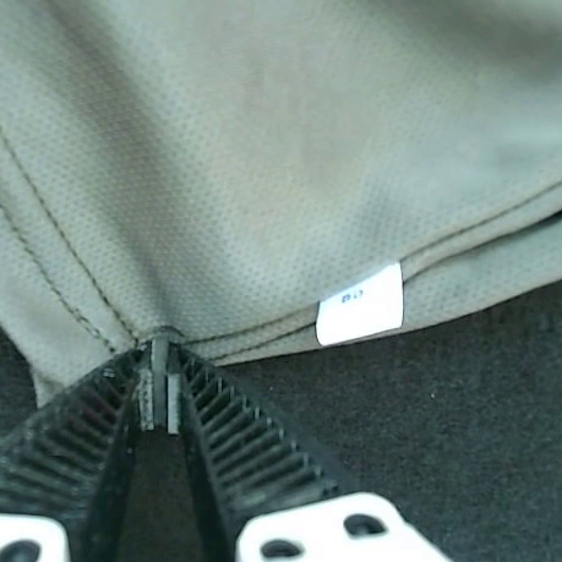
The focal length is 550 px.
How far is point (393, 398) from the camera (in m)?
0.166
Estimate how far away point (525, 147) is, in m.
0.158
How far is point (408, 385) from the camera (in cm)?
16.5
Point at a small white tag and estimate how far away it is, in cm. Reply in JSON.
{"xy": [360, 316], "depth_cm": 15.5}
